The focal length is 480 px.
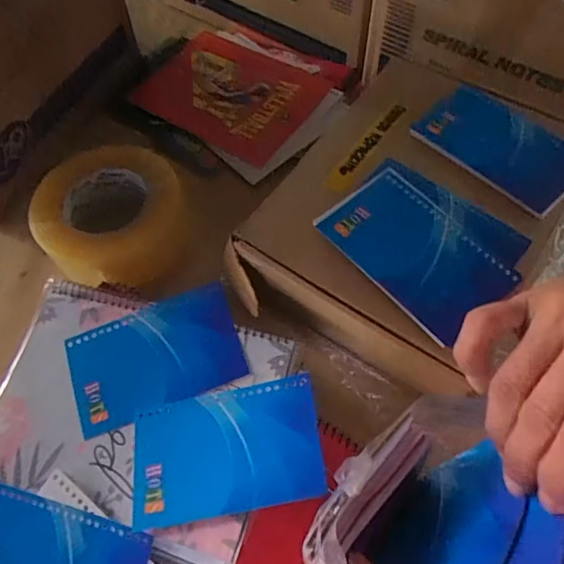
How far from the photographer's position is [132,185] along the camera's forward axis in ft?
1.495

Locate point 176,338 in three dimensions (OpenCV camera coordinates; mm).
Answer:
(-80, 44, 370)

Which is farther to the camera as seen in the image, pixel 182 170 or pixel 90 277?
pixel 182 170

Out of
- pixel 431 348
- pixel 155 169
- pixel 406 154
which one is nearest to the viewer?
pixel 431 348

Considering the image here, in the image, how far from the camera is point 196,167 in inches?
20.17

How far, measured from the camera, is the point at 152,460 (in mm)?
334

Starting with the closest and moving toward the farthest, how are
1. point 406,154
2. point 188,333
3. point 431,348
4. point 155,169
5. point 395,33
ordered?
point 431,348 < point 188,333 < point 406,154 < point 155,169 < point 395,33

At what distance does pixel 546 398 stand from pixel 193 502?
0.224 meters

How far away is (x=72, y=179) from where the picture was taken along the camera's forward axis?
1.468 feet

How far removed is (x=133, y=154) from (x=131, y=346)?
0.196 meters

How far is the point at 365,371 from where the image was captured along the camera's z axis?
1.294 ft

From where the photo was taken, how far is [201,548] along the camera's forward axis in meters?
0.305

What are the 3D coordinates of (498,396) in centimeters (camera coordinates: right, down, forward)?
(9.3, 4.9, 20.8)

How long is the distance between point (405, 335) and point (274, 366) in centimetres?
9.6

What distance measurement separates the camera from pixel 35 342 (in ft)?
1.278

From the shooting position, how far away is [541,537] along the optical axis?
0.638 ft

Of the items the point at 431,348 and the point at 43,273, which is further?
the point at 43,273

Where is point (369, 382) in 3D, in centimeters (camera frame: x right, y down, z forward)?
(7.0, 8.1, 38.8)

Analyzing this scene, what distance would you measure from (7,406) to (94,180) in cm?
20.9

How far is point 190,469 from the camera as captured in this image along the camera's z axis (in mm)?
325

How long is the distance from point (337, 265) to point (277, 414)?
0.128 meters

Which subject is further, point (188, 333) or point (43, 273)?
point (43, 273)

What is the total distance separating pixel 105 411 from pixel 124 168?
226 mm
